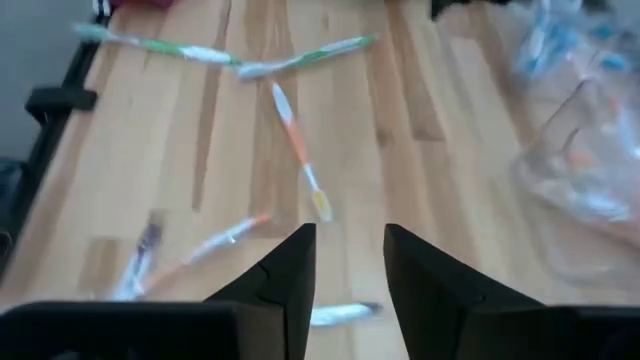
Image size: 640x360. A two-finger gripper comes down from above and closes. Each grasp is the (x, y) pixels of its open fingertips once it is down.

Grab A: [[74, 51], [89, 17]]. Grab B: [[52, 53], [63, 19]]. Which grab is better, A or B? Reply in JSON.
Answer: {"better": "A", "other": "misses"}

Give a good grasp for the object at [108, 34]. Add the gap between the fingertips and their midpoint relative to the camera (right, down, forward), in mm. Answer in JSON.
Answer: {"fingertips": [[90, 46], [97, 22]], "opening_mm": 43, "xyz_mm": [-267, -174, 381]}

